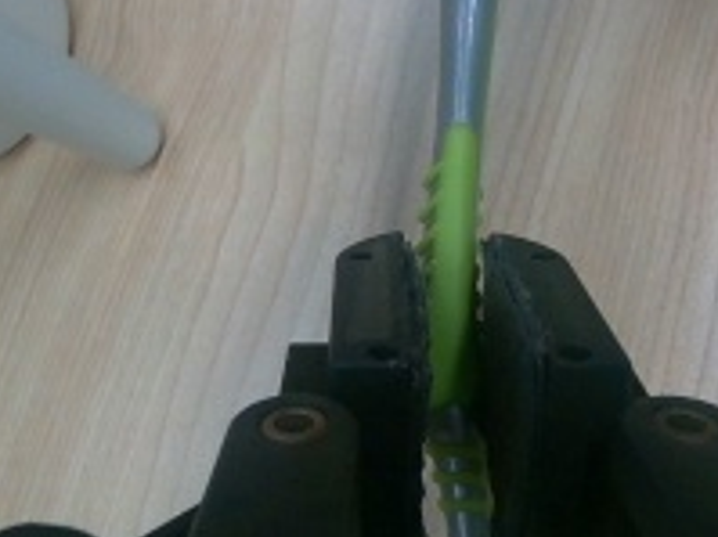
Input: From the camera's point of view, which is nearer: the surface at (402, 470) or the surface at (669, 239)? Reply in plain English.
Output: In this photo, of the surface at (402, 470) and the surface at (669, 239), the one closer to the camera is the surface at (402, 470).
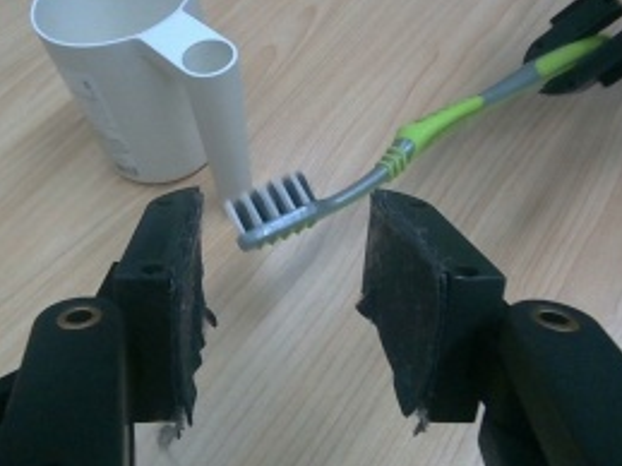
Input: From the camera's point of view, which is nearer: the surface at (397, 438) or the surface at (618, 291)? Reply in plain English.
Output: In this photo, of the surface at (397, 438) and the surface at (618, 291), the one closer to the camera is the surface at (397, 438).
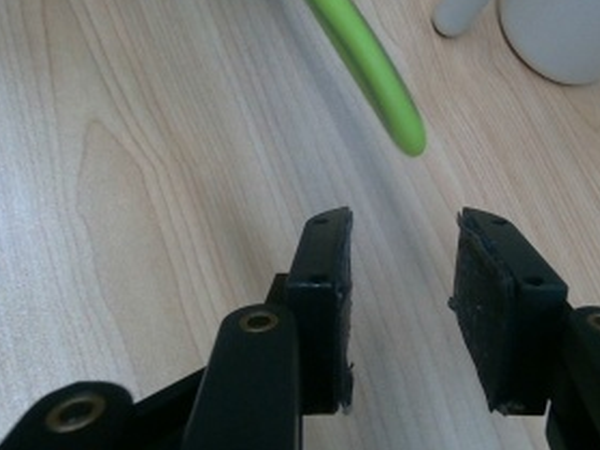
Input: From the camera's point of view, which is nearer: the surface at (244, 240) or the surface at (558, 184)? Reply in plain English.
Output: In this photo, of the surface at (244, 240) and the surface at (558, 184), the one closer to the camera is the surface at (244, 240).
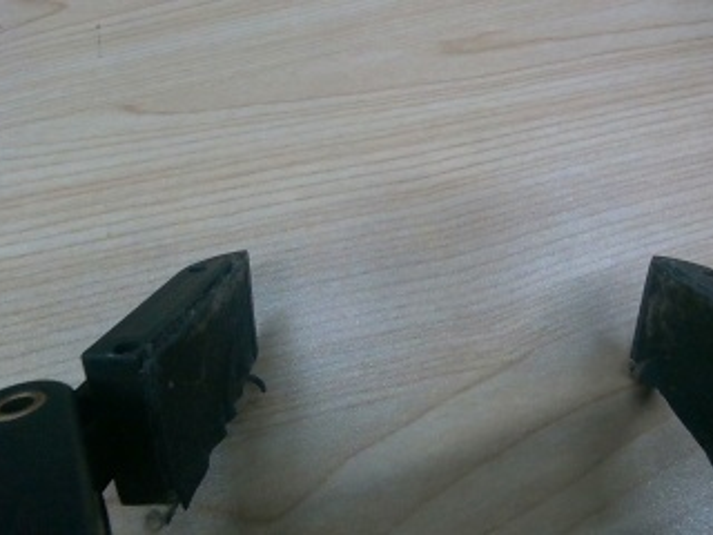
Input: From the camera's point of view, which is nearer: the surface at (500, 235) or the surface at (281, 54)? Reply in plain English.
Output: In this photo, of the surface at (500, 235) and the surface at (281, 54), the one closer to the camera is the surface at (500, 235).
